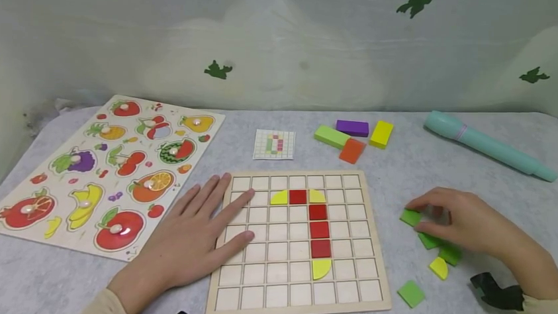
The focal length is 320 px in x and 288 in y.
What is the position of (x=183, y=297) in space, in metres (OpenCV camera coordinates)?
(-0.112, 0.186, 0.423)

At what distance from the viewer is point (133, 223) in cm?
47.6

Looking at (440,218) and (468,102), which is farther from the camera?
(468,102)

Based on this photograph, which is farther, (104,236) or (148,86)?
(148,86)

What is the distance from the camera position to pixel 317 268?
429 mm

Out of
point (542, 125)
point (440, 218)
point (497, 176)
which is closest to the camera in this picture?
point (440, 218)

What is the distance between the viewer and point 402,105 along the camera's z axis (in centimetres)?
63.1

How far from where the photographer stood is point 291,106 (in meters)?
0.64

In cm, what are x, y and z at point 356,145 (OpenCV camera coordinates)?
(13.8, -2.2, 55.3)

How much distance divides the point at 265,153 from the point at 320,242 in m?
0.19

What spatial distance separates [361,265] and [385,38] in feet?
1.26

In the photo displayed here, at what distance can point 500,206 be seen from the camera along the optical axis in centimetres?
47.6

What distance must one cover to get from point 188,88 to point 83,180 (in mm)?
233

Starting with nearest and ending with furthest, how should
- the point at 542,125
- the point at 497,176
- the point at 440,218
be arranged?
the point at 440,218, the point at 497,176, the point at 542,125

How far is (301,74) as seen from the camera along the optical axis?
1.884 ft

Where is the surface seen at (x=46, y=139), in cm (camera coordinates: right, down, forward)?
(-38.8, -3.7, 59.2)

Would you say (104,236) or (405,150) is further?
(405,150)

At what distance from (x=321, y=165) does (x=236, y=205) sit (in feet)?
0.51

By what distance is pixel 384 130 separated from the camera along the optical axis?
1.865 feet

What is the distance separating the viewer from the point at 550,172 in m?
0.50

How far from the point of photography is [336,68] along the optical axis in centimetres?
55.6

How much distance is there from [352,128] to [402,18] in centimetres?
22.6

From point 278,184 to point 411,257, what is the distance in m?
0.23
